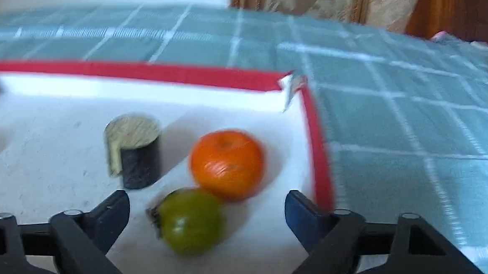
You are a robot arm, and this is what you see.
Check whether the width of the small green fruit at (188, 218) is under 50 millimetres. yes
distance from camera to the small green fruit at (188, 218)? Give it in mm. 139
